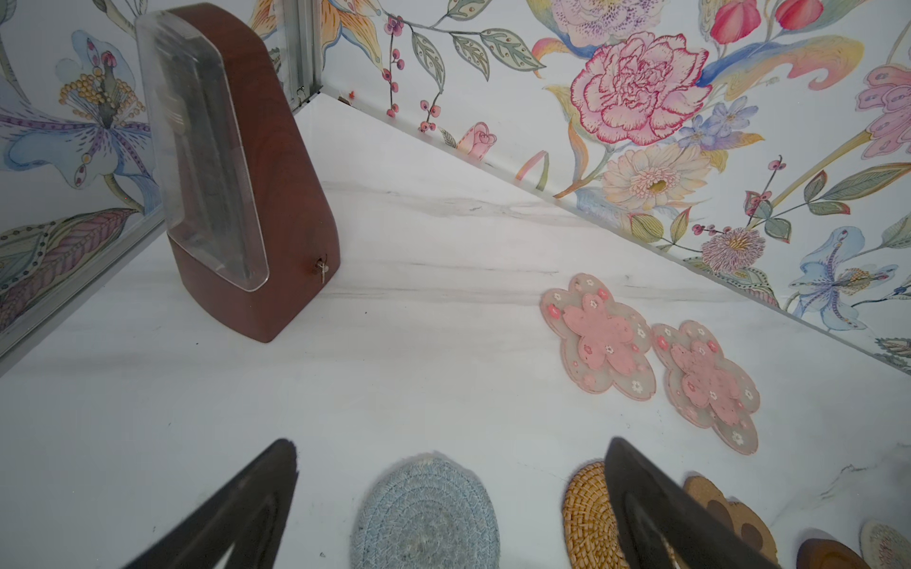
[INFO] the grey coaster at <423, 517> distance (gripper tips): 0.191 m
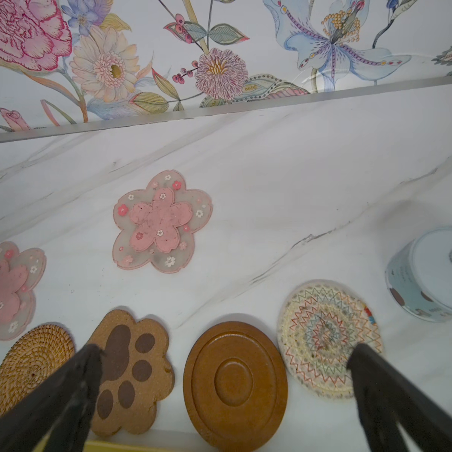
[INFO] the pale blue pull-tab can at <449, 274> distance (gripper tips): 0.234 m
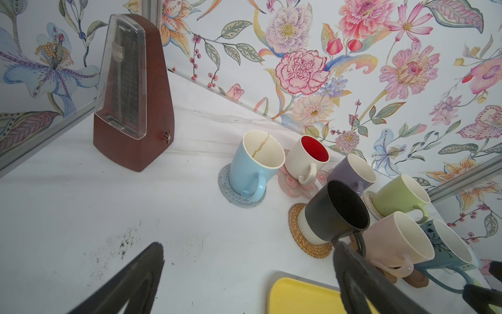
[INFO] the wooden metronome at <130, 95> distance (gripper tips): 0.247 m
